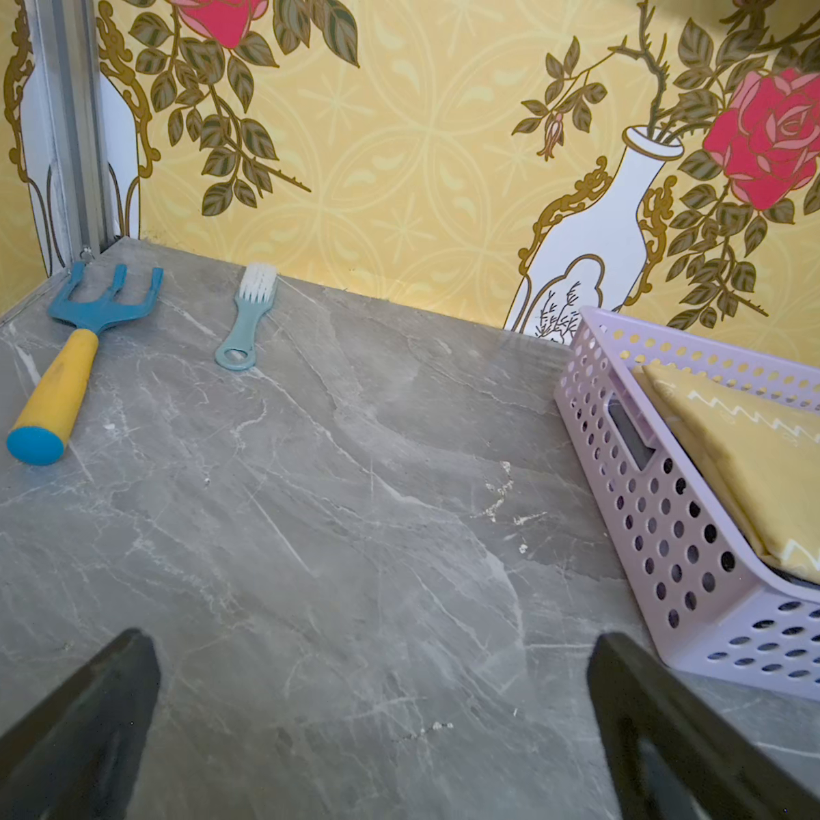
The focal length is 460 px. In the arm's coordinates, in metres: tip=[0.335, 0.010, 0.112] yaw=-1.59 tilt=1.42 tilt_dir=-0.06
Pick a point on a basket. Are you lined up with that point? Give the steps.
Basket: pixel (747, 627)
Where the gripper would land if lowered straight down: below the image
Error right in the image ≈ 0.191 m
Error up in the image ≈ 0.063 m
Image right, in the arm's axes = (cos(yaw), sin(yaw)) = (cos(-1.59), sin(-1.59)) = (-0.019, -1.000)
Image up, in the arm's axes = (-sin(yaw), cos(yaw)) = (1.000, -0.019)
Move = error right × image right + error up × image up = 0.191 × (-0.019, -1.000) + 0.063 × (1.000, -0.019) = (0.059, -0.192) m
New position = tip + move = (0.335, 0.010) + (0.059, -0.192) = (0.394, -0.182) m
Distance to move = √(0.059² + (-0.192)²) = 0.201 m
Lined up (within 0.02 m)? 0.201 ≥ 0.02, so no
